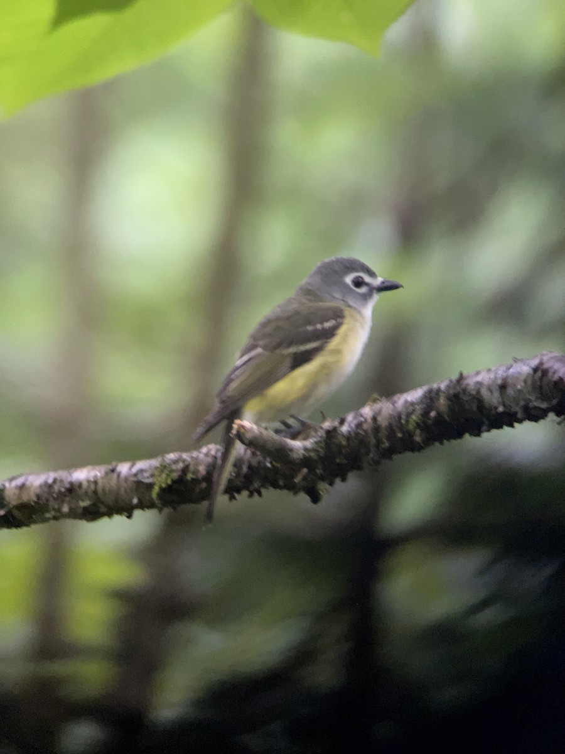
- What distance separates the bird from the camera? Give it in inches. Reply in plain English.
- Estimated at 17.6 inches.
